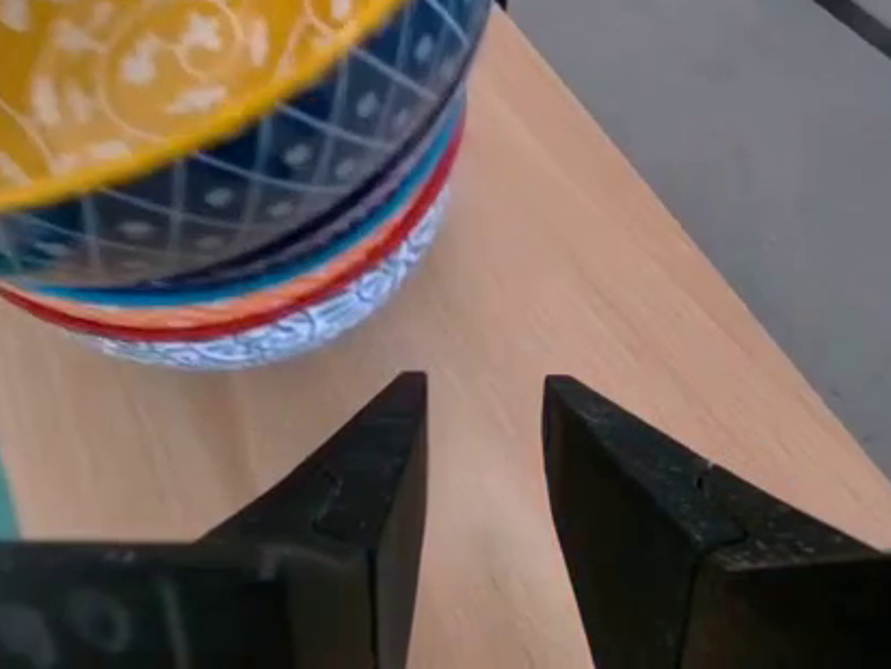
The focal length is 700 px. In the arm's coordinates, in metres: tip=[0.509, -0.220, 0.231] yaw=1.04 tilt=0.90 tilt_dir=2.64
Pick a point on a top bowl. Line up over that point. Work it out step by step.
Top bowl: at (46, 20)
Going straight down, the gripper lands at: (477, 480)
Gap right in the picture ≈ -0.088 m
Gap up in the picture ≈ 0.081 m
Picture right, in the arm's axes = (cos(yaw), sin(yaw)) = (cos(1.04), sin(1.04)) = (0.506, 0.862)
Picture up, in the arm's axes = (-sin(yaw), cos(yaw)) = (-0.862, 0.506)
Move = gap right · picture right + gap up · picture up = -0.088 · (0.506, 0.862) + 0.081 · (-0.862, 0.506) = (-0.114, -0.035) m
New position = tip + move = (0.509, -0.220) + (-0.114, -0.035) = (0.395, -0.255) m
Length of the move = √((-0.114)² + (-0.035)²) = 0.119 m
Lined up to begin with (within 0.02 m)? 0.119 ≥ 0.02, so no
